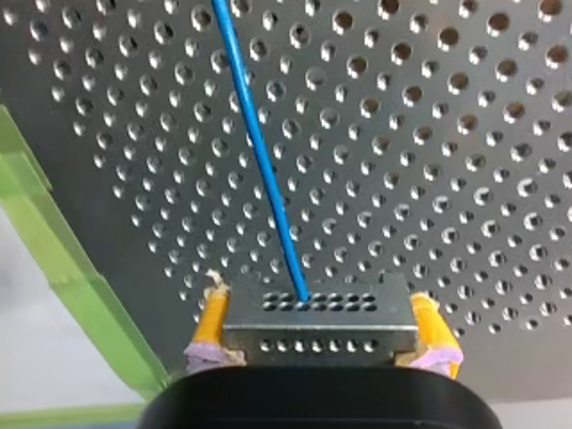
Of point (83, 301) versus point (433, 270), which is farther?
point (83, 301)

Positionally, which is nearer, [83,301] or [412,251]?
[412,251]

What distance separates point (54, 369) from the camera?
1.406ft

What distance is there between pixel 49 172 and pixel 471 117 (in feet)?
0.753

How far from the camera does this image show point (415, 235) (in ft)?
0.926

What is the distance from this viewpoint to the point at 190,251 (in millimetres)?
323

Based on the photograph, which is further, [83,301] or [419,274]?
[83,301]

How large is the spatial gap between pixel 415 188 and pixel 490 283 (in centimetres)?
7.1

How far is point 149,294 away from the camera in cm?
35.2

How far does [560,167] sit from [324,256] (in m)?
0.129

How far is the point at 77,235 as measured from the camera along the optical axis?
33.5 centimetres

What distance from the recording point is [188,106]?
27.0cm

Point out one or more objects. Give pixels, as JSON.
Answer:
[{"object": "connector", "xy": [317, 326]}, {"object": "blue cable", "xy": [258, 152]}]

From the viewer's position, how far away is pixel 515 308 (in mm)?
295

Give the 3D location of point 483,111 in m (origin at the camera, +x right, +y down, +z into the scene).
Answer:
(0.088, -0.046, 0.239)

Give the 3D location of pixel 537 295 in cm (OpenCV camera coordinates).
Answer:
(13.7, 4.4, 28.7)

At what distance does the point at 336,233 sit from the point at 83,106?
5.82 inches

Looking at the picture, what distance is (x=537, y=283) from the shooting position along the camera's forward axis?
284mm
